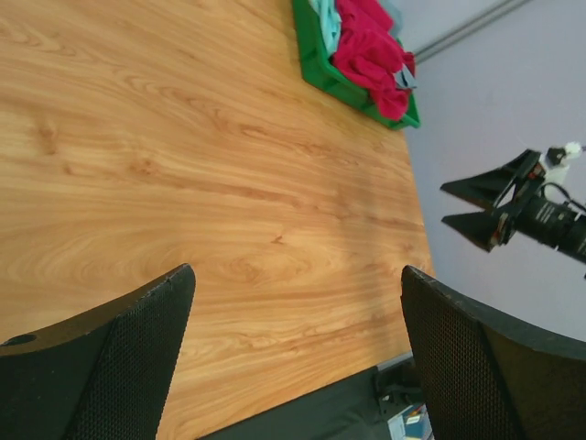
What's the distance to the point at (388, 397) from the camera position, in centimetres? 57.2
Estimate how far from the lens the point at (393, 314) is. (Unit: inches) 26.3
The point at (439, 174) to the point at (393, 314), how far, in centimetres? 43.1
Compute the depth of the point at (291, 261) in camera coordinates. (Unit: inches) 19.8
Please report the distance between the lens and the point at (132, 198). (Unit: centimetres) 35.6
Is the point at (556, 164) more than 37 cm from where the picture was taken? Yes.
